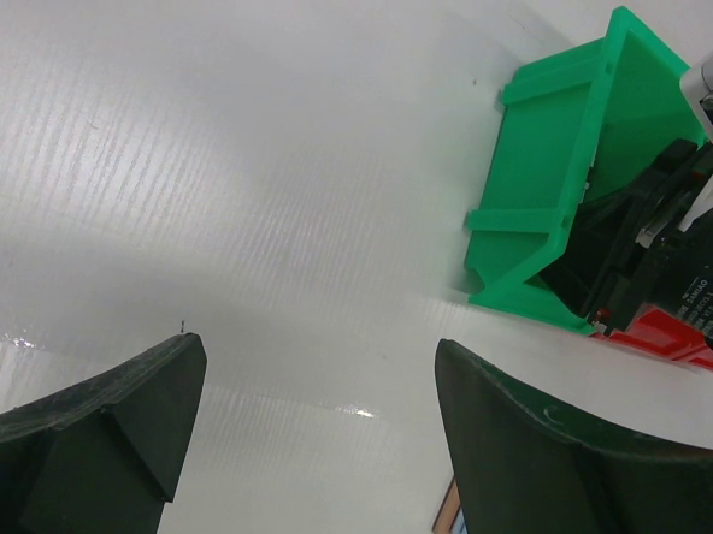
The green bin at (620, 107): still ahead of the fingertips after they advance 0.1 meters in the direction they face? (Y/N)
Y.
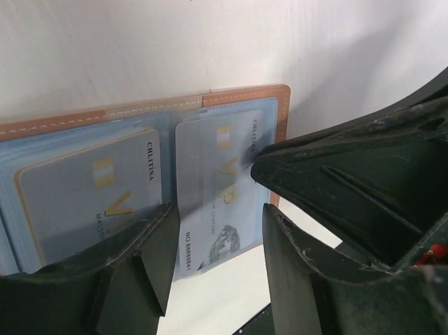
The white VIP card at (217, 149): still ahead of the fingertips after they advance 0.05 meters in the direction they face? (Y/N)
N.
